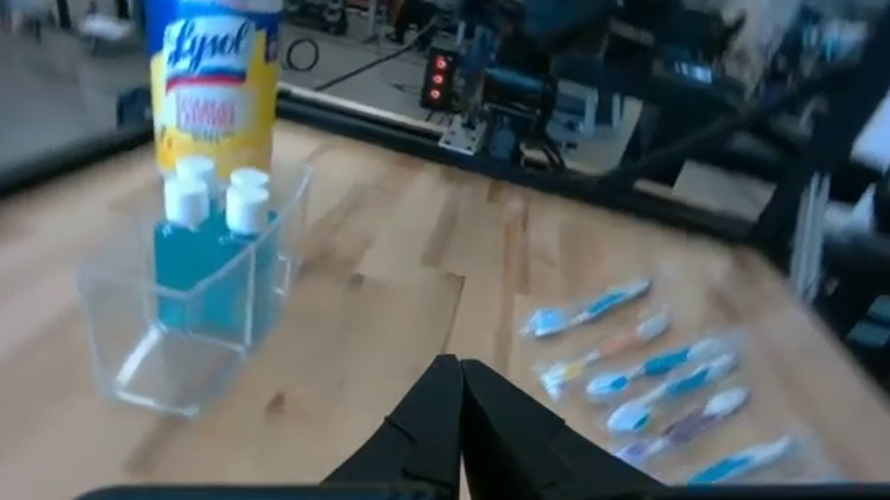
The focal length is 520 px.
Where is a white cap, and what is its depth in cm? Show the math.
Position in the image: (187, 191)
Opposite edges: (186, 178), (186, 226)
Apparent size = 226 - 178 = 48 px
Physical size ~ 2.6 cm
Distance from the camera = focal length * physical size / apparent size = 520 * 2.6 / 48 = 28.2 cm
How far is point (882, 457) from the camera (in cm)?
36.0
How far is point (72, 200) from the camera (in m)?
0.423
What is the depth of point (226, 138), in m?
0.452
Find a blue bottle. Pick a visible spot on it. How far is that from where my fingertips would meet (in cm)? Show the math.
Where the fingertips would meet: pixel (459, 379), depth ~ 11.0 cm
Blue bottle: pixel (183, 254), depth ~ 27.7 cm
Ahead = object depth - fingertip depth = 27.7 - 11.0 = 16.7 cm
Right of the fingertips ~ -13.4 cm
Down from the fingertips ~ -3.8 cm
Distance = sqrt(ahead**2 + right**2 + down**2) = sqrt(16.7**2 + (-13.4)**2 + (-3.8)**2) = 21.7 cm
